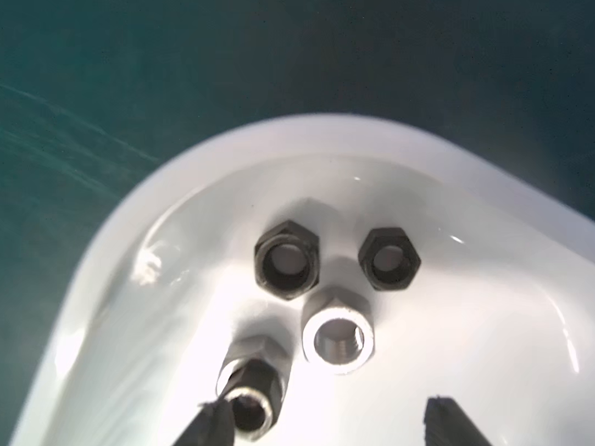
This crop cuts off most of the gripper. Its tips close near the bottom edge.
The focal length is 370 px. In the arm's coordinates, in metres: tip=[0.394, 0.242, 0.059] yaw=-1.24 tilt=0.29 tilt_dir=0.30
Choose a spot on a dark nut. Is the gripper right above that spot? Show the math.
Dark nut: at (251, 401)
Where the gripper would land: (333, 379)
Error right in the picture ≈ -0.026 m
Error up in the picture ≈ -0.002 m
Picture right, in the arm's axes = (cos(yaw), sin(yaw)) = (cos(-1.24), sin(-1.24)) = (0.325, -0.946)
Picture up, in the arm's axes = (-sin(yaw), cos(yaw)) = (0.946, 0.325)
Move = error right × picture right + error up × picture up = -0.026 × (0.325, -0.946) + (-0.002) × (0.946, 0.325) = (-0.010, 0.024) m
New position = tip + move = (0.394, 0.242) + (-0.010, 0.024) = (0.384, 0.266) m
Length of the move = √((-0.010)² + 0.024²) = 0.026 m
Lined up (within 0.02 m)? 0.026 ≥ 0.02, so no
